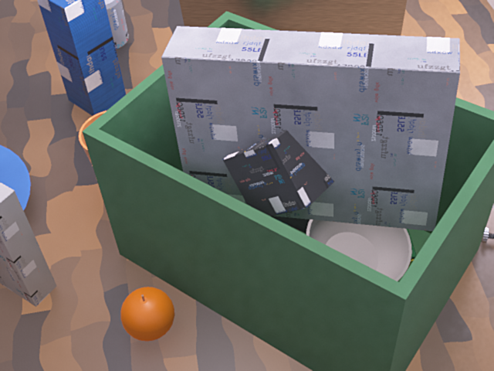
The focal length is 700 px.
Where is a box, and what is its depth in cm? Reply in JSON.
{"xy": [328, 107], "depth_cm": 63.8}
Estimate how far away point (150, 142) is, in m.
0.838
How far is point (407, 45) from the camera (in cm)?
61.8
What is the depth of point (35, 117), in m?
1.095
